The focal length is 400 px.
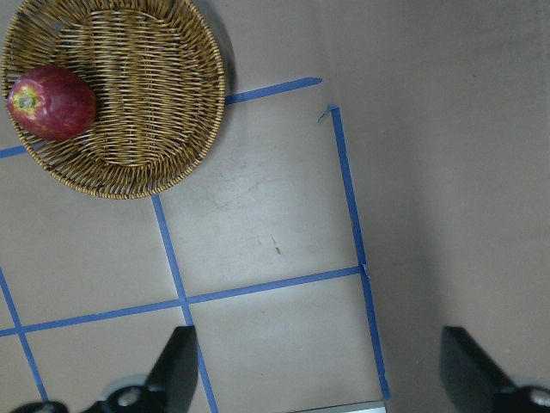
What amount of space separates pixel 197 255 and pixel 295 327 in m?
0.160

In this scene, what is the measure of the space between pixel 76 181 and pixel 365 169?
337 mm

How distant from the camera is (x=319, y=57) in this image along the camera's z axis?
1.487 ft

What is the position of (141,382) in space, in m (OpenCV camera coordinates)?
(-0.198, 0.248, 0.562)

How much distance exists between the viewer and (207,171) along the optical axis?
489 millimetres

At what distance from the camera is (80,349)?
1.820ft

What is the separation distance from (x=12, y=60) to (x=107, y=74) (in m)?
0.099

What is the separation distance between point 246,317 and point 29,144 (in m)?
0.331

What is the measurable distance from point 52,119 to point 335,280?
0.368 metres

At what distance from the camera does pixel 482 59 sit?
445mm

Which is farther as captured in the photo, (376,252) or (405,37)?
(376,252)

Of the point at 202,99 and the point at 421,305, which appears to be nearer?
the point at 202,99

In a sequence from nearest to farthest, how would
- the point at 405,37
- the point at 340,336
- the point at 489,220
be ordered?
the point at 405,37, the point at 489,220, the point at 340,336

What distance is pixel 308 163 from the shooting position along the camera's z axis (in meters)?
0.481

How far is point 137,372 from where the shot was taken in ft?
1.832

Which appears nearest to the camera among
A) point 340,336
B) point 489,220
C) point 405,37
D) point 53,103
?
point 53,103

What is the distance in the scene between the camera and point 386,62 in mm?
451

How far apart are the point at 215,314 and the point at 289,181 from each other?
0.204 metres

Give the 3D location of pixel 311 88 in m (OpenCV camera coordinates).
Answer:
(0.034, -0.135, 0.461)

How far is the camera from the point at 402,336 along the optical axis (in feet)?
1.721

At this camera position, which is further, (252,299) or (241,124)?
(252,299)

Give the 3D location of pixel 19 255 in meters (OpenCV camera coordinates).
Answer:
(-0.346, 0.066, 0.526)

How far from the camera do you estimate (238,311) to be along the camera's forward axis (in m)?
0.529
